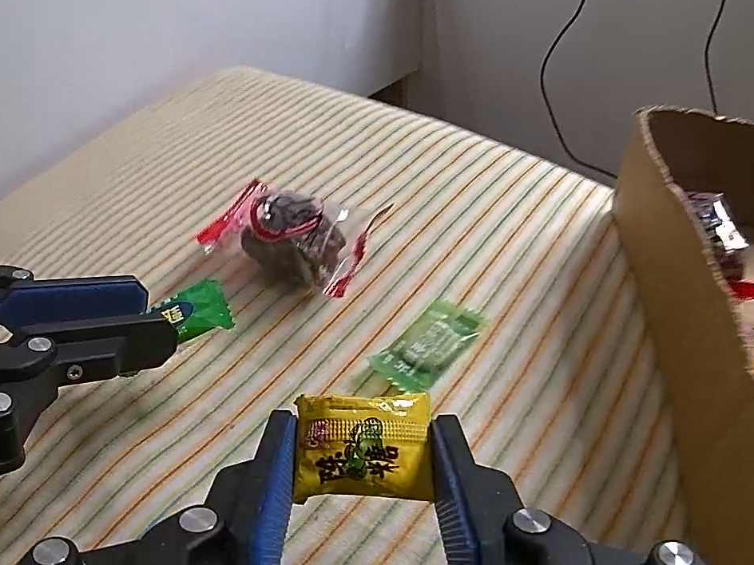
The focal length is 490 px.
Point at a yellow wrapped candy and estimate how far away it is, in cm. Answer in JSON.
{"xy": [363, 456], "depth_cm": 10.5}
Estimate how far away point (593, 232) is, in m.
0.224
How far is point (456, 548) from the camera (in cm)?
8.1
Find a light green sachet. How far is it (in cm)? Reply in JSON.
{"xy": [426, 346], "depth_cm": 18.4}
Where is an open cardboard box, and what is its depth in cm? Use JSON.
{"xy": [713, 310], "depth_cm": 12.3}
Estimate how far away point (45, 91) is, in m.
0.299
